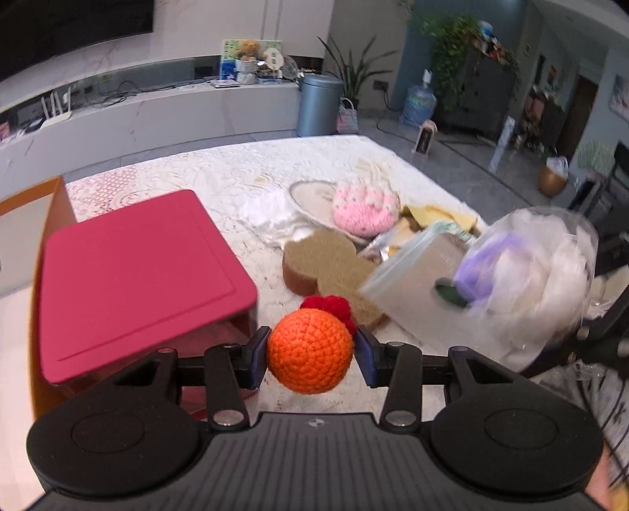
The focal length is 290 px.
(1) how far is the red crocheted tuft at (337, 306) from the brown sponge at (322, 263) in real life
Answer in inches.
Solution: 5.6 in
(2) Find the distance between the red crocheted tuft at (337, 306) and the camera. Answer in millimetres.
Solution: 147 mm
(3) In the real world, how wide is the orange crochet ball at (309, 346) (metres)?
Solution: 0.038 m
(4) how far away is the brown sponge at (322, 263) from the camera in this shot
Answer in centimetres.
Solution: 28.7 cm
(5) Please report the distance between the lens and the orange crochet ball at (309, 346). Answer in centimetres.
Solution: 12.1 cm
